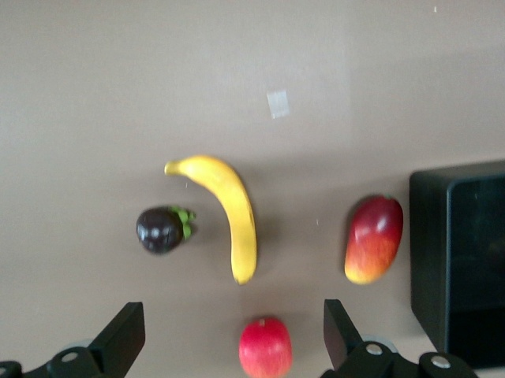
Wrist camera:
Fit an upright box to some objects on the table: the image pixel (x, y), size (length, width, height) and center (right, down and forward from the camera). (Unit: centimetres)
1. red apple: [375, 229]; [11.6, 5.8, 5.5]; [15.1, 6.3, 39.7] cm
2. yellow banana: [211, 172]; [18.3, 7.6, 3.8]; [-3.3, 3.0, 40.0] cm

